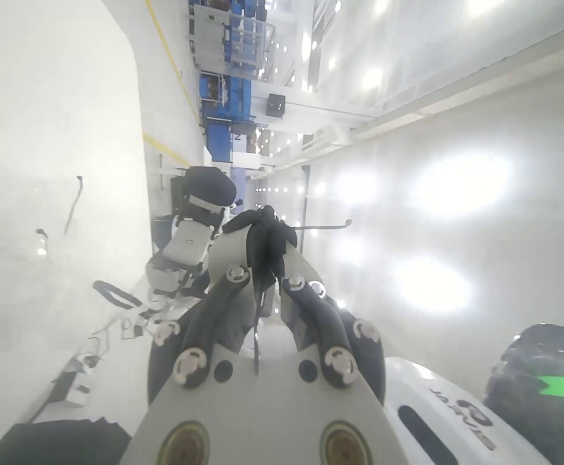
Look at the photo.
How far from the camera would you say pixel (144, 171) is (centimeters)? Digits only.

56.5

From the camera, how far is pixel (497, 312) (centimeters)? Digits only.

285.0

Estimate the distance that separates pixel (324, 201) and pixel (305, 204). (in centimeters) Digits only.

88.1

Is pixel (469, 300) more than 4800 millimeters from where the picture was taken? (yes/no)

No.

